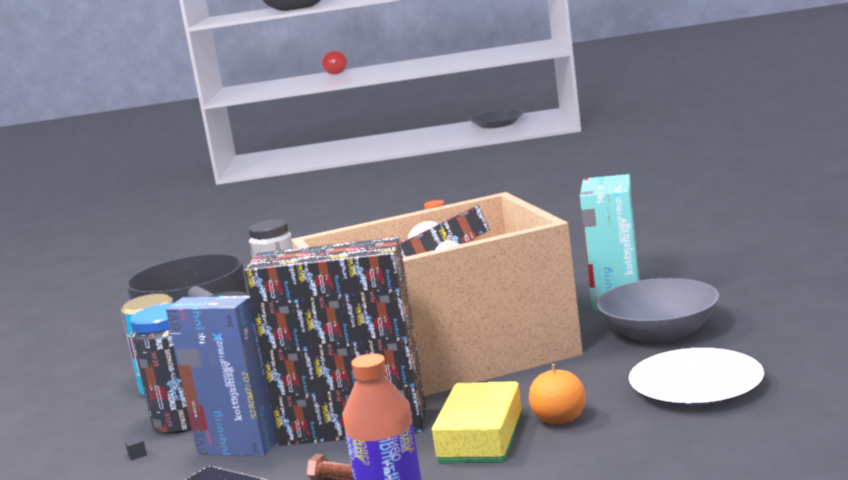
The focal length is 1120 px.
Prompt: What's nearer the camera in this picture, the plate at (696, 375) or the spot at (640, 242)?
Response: plate at (696, 375)

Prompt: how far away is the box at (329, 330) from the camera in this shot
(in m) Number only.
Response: 1.22

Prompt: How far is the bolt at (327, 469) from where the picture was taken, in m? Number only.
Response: 1.16

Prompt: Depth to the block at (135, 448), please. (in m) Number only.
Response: 1.28

